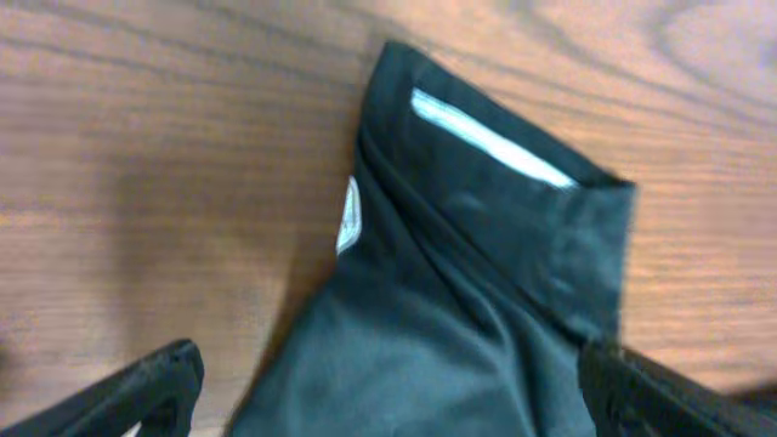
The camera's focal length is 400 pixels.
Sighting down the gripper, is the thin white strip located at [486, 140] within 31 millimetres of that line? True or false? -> false
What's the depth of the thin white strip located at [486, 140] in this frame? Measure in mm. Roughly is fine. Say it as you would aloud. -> one hundred eighty-two millimetres
